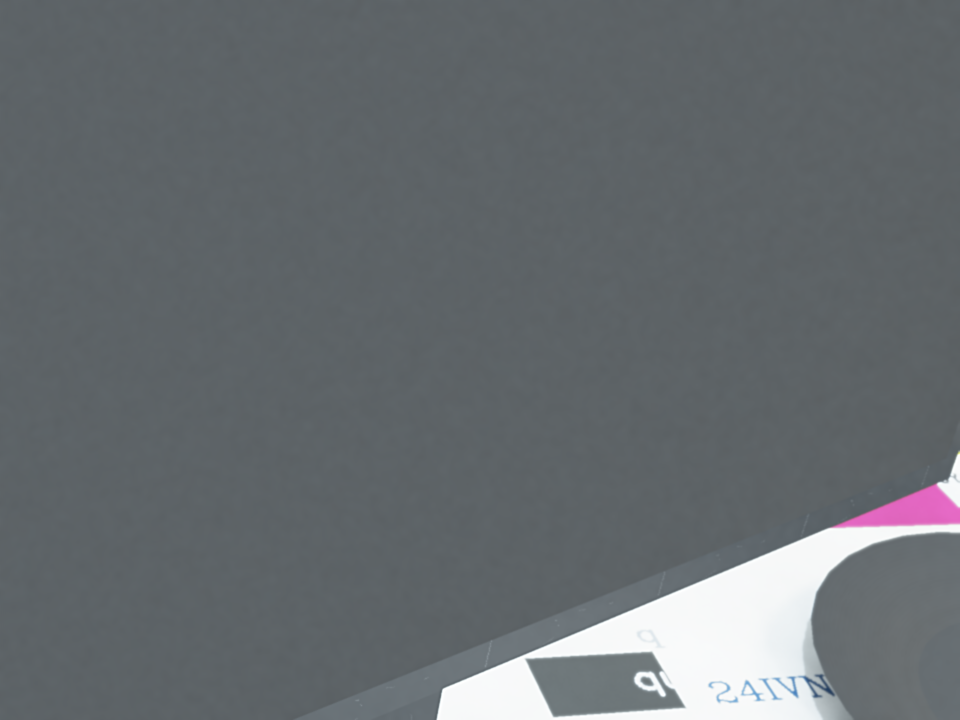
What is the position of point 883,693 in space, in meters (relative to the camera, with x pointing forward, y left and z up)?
(0.663, -0.171, -0.141)

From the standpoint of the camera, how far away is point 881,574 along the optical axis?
2.435ft

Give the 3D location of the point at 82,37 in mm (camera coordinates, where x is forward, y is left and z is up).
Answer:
(251, 64, 52)

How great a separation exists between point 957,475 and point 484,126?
0.63 m

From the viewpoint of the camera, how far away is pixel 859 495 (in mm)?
510

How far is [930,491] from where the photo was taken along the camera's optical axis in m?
0.85

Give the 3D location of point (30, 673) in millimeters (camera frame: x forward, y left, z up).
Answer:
(304, 87, -61)

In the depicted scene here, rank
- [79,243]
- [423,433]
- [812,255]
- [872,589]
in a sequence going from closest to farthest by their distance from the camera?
[79,243] < [423,433] < [812,255] < [872,589]

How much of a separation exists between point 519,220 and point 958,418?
25.2 cm

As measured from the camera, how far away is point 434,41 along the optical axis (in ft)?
0.98

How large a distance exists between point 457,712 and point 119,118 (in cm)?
40.8

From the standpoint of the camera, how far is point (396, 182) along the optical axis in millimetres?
310

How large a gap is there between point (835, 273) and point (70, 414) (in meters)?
0.23

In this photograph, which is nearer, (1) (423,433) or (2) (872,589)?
(1) (423,433)

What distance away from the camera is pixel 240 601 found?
33.5 centimetres

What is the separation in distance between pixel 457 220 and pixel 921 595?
48.6 cm

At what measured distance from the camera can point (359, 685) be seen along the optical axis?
376 millimetres

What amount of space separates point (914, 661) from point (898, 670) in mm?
17

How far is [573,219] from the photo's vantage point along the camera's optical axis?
0.35m

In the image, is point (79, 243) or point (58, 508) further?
point (58, 508)

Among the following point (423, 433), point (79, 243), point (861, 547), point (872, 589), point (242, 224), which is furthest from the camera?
point (861, 547)

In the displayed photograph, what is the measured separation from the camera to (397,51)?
295mm

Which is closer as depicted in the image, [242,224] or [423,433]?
[242,224]
